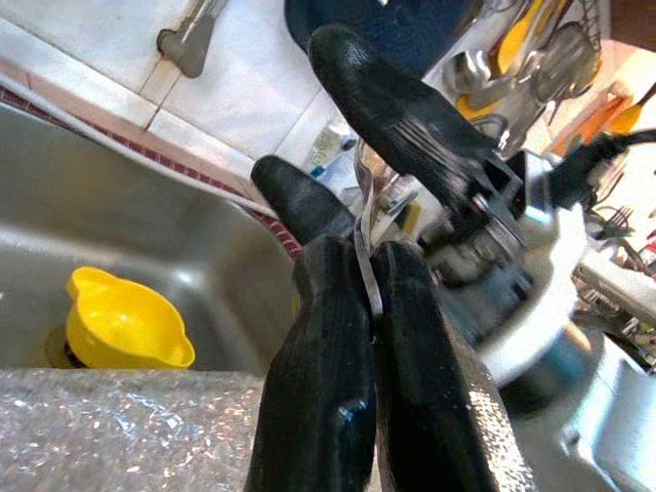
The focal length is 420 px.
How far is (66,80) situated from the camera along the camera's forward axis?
44.9 cm

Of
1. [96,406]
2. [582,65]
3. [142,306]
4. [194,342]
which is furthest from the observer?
[582,65]

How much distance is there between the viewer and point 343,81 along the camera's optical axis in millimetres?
114

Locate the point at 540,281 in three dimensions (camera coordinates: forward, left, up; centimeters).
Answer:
(13.5, -6.9, -1.1)

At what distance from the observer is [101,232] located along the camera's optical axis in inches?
19.09

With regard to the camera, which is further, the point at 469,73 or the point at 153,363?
the point at 469,73

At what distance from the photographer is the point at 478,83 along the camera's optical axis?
0.770 meters

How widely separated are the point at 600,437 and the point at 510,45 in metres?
0.814

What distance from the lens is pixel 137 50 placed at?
47.3cm

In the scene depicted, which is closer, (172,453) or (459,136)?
(459,136)

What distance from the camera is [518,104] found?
92.2 cm

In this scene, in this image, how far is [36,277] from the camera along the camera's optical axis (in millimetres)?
415

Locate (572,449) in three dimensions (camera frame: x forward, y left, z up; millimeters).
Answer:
(133, -78, -65)

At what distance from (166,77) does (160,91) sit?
0.020m

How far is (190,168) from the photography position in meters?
0.533

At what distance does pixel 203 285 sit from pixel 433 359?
0.564 meters

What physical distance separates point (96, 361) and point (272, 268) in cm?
25.3

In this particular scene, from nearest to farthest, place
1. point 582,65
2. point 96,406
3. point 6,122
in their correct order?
1. point 96,406
2. point 6,122
3. point 582,65

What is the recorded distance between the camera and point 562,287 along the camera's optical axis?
135 millimetres

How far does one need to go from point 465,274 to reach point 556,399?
0.187 feet

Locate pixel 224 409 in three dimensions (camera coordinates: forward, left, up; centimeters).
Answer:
(20.3, 5.2, -8.0)

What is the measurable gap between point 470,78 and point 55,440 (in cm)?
80.7

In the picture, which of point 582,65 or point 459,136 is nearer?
point 459,136
